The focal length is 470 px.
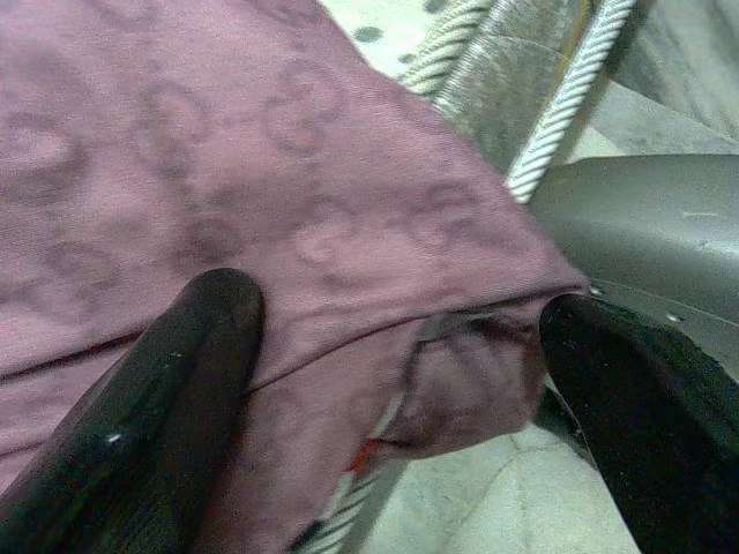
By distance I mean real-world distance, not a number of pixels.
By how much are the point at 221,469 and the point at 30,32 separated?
0.087 metres

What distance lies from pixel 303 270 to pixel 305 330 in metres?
0.013

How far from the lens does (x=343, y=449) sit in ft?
0.316

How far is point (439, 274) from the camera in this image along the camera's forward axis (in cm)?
10.1

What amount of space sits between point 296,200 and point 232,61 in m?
0.030

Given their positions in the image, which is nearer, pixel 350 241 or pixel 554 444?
pixel 350 241

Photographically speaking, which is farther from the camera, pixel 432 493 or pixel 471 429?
pixel 432 493

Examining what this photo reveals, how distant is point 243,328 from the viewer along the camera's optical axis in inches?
3.39

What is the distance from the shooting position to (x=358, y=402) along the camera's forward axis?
0.097m

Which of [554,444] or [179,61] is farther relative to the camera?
[554,444]

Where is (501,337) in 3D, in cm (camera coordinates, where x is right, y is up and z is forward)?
(2.9, -1.5, 10.6)

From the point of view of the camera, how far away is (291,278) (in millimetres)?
103

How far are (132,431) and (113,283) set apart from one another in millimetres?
45

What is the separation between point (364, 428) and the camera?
0.322 feet

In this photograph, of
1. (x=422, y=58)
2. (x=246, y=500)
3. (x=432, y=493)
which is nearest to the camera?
(x=246, y=500)

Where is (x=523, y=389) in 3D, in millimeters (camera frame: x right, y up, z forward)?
(35, -27, 109)

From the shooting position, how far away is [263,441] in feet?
0.299

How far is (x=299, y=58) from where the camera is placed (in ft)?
0.317

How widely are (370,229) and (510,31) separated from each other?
89 mm

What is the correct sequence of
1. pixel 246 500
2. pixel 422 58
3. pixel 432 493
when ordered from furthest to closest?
1. pixel 432 493
2. pixel 422 58
3. pixel 246 500

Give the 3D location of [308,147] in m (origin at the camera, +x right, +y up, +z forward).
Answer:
(-0.013, 0.027, 0.099)

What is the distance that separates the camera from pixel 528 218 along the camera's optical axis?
10.5 cm

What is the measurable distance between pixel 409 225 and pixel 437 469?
49.1cm
